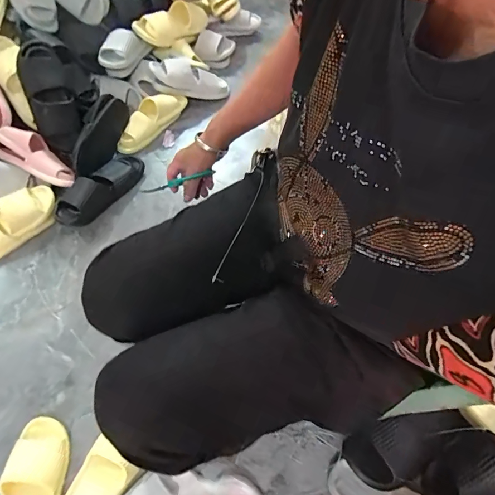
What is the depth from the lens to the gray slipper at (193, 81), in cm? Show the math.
Edges: (150, 70), (228, 85)
True span parallel to the image plane ≈ 27.7 cm
Span in the image = √((228 − 150)² + (85 − 70)²) = 79 px
Focal length ≈ 360 px
Depth = focal length × true span ÷ span in the image = 360 × 27.7 ÷ 79 = 126.2 cm
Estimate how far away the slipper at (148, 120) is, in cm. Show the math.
Edges: (119, 152), (181, 96)
True span parallel to the image plane ≈ 27.5 cm
Span in the image = √((181 − 119)² + (152 − 96)²) = 84 px
Depth = focal length × true span ÷ span in the image = 360 × 27.5 ÷ 84 = 117.9 cm
